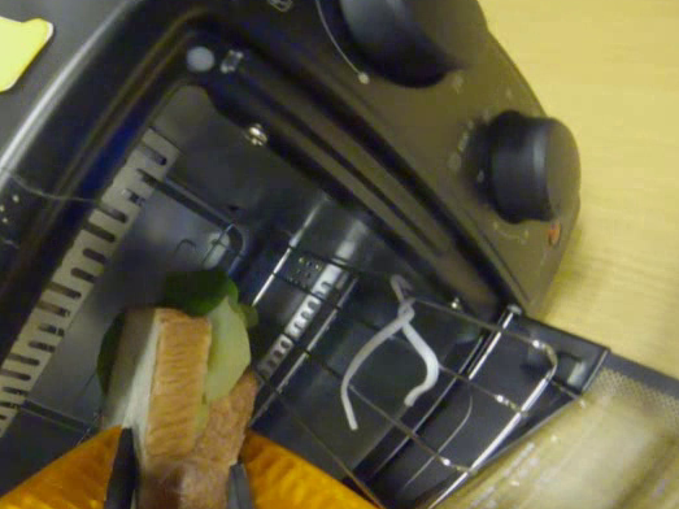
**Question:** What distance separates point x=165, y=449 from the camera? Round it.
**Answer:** 9 cm

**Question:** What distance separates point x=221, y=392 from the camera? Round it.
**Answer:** 11 cm

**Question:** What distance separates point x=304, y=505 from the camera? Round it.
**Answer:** 8 cm

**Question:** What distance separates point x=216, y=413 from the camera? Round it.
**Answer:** 11 cm

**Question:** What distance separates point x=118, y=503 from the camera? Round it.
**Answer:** 7 cm

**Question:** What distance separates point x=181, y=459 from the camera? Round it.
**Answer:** 9 cm

